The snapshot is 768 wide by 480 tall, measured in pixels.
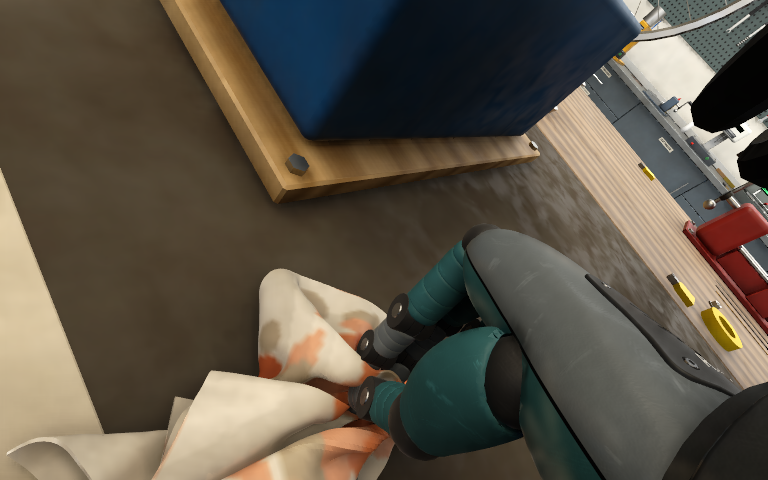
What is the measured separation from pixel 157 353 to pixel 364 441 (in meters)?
0.092

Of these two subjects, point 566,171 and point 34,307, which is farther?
point 566,171

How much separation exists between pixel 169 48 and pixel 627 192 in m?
0.878

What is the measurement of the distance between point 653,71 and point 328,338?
14.394 feet

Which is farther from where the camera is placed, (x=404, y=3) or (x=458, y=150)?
(x=458, y=150)

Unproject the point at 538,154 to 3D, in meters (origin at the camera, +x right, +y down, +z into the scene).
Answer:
(0.217, -0.120, 0.547)

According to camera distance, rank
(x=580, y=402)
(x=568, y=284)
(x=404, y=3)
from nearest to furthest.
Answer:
(x=580, y=402), (x=568, y=284), (x=404, y=3)

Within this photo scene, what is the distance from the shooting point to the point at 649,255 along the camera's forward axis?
26.44 inches

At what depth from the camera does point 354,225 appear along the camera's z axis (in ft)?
0.886

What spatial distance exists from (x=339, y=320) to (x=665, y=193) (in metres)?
1.242

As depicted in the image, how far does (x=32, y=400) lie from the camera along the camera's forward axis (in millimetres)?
130

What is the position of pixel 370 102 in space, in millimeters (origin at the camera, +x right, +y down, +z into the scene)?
(-9, -89, 252)

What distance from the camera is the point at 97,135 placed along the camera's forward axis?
19.4 centimetres

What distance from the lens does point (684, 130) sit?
3.293m

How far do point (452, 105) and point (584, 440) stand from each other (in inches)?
11.61

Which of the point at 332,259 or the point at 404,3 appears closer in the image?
the point at 404,3

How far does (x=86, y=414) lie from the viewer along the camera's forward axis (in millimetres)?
136

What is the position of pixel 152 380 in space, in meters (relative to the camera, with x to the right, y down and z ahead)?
(-0.091, 0.055, 0.153)

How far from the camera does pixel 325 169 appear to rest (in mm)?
255

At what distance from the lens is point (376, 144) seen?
308 millimetres

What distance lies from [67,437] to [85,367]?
0.028 meters

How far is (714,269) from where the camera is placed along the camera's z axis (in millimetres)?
934

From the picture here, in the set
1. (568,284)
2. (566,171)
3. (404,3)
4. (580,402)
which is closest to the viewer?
(580,402)
